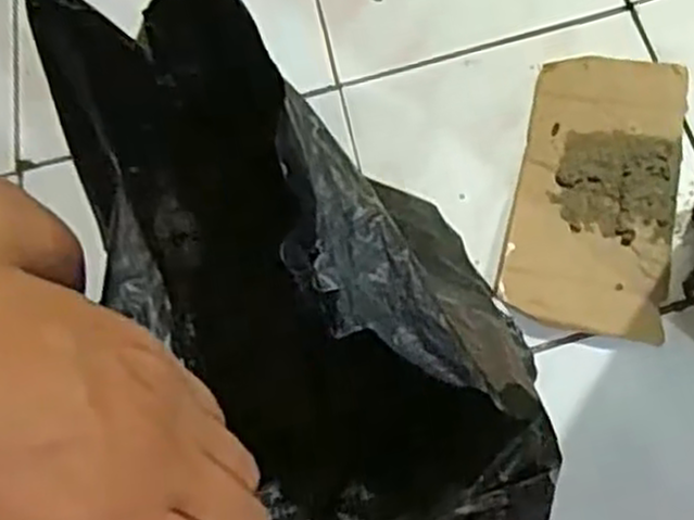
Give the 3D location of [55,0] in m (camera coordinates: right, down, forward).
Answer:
(-0.124, -0.116, 0.384)

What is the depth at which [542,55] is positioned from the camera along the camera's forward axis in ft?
2.452

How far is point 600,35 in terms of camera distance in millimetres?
747

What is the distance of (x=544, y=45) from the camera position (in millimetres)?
751

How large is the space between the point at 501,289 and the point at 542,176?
4.57 inches

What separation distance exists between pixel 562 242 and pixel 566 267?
0.92 inches

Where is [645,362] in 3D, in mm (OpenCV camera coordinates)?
(237, 82, 626)

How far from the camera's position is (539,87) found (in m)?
0.729

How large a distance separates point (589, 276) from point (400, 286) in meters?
0.281

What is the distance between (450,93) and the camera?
2.484 ft

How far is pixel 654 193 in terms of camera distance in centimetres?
66.4

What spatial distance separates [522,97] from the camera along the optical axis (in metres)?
0.732

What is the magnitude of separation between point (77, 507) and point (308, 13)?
76.8 cm

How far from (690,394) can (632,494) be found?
8.7 cm

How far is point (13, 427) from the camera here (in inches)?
9.26

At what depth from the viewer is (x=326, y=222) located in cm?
42.6

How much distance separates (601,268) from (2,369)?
508mm

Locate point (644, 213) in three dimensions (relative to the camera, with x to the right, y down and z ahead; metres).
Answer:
(0.253, -0.038, 0.661)
